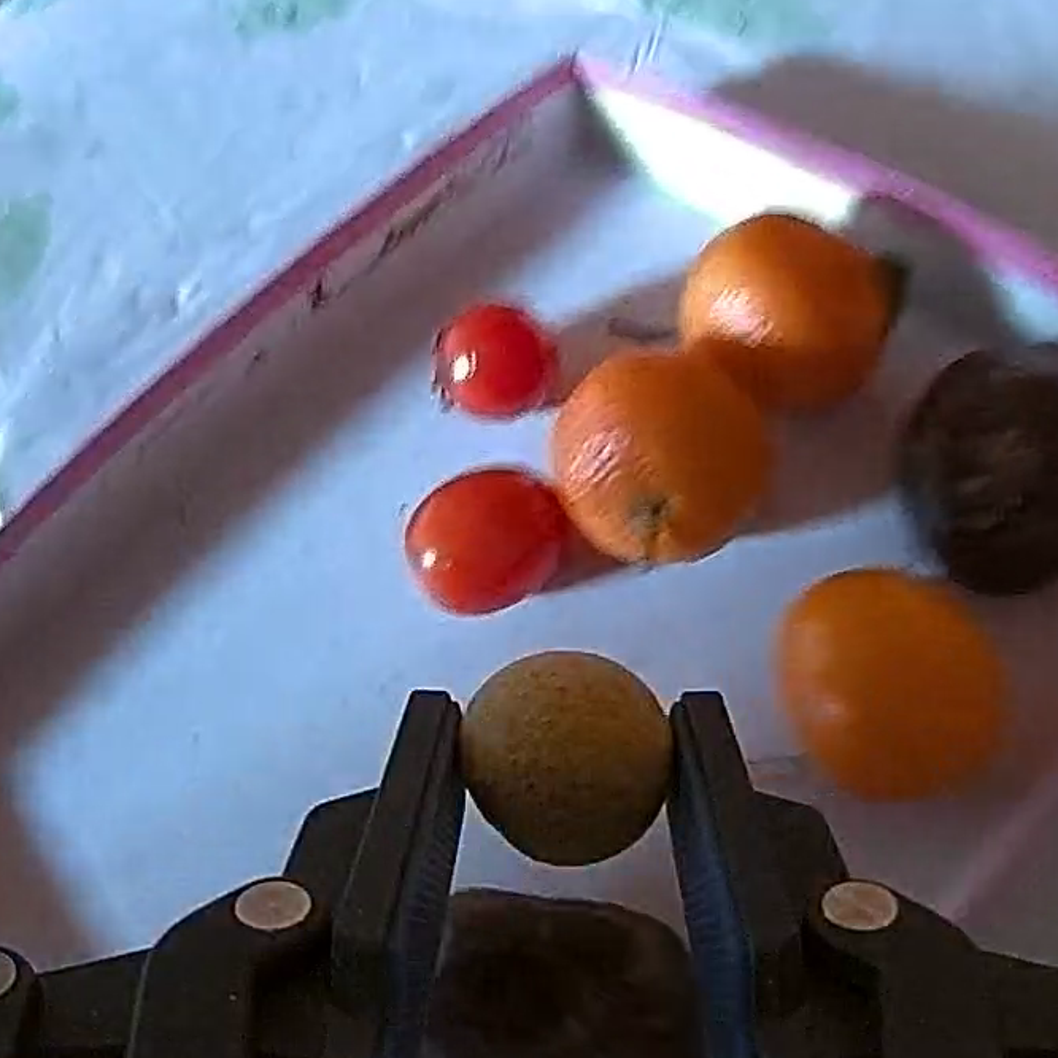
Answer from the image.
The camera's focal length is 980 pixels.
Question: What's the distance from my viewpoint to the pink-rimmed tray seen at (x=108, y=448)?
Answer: Roughly 20.2 cm.

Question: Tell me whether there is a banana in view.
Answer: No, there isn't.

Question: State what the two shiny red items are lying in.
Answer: The two shiny red items are lying in a white tray with a pink rim.

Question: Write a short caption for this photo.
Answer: A black gripper holds a small round brown fruit above a pink-edged white tray of colourful produce.

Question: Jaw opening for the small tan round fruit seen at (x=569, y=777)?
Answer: Roughly 2.4 cm.

